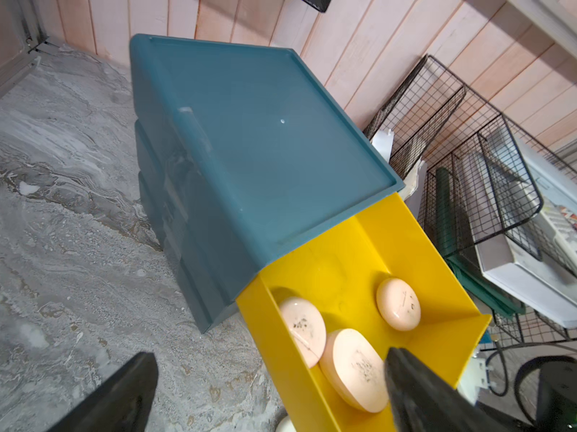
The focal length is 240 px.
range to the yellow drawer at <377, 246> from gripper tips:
22.2 centimetres
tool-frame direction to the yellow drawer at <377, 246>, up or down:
down
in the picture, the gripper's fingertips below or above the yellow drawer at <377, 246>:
below
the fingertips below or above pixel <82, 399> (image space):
above
